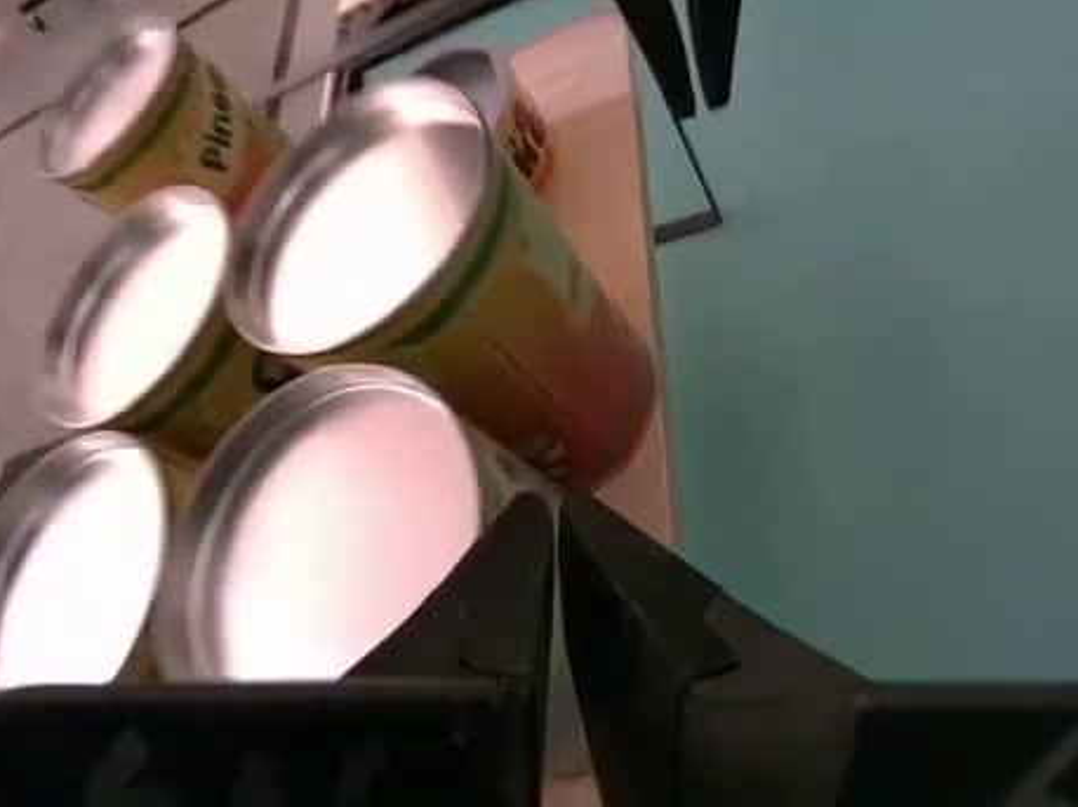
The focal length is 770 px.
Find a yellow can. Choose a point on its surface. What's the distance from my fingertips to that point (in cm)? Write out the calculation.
Where the fingertips would meet: pixel (555, 524), depth ≈ 11.0 cm
Yellow can: pixel (156, 125), depth ≈ 23.8 cm
Ahead = object depth - fingertip depth = 23.8 - 11.0 = 12.8 cm
Right of the fingertips ≈ -11.3 cm
Down from the fingertips ≈ -10.2 cm
Straight-line distance = sqrt(ahead^2 + right^2 + down^2) = sqrt(12.8^2 + (-11.3)^2 + (-10.2)^2) = 19.9 cm
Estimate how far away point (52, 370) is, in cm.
19.3
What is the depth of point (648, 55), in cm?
14.8
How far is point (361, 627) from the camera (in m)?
0.12
